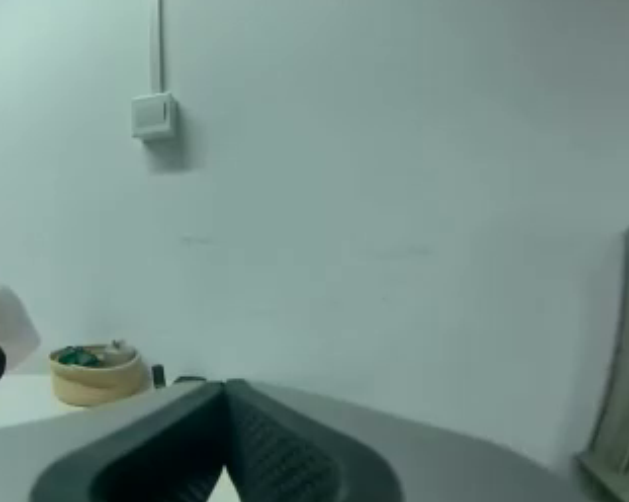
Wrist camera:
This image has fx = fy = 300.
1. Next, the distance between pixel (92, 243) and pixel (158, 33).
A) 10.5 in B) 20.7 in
B)
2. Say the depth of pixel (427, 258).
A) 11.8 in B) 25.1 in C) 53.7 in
B)
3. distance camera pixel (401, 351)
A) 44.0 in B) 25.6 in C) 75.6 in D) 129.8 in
B)
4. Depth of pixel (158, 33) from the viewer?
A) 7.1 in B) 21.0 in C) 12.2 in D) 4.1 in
B)
